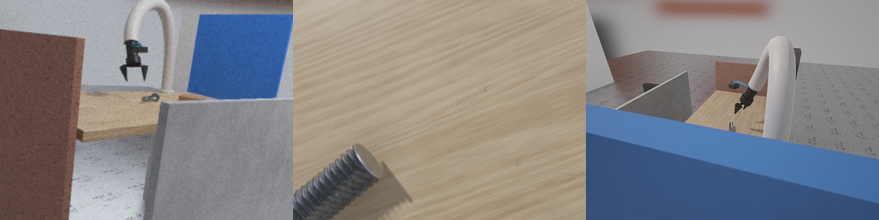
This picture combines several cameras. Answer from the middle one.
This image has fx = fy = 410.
Seen from the camera, the spot at [544, 151] lies at a depth of 19.3 centimeters.
distance from the spot at [428, 101] to the spot at [511, 184] is roughly 5.5 centimeters
The spot at [428, 101] lies at roughly 19.7 centimeters from the camera.
The estimated distance from the spot at [401, 167] to the spot at [569, 198] is 7.9 centimeters.
The camera's distance to the spot at [568, 94] comes out to 19.2 centimeters.
The segment joining the spot at [544, 151] and the spot at [487, 70] has a length of 4.6 centimeters.
The spot at [569, 198] lies at roughly 19.1 centimeters from the camera.
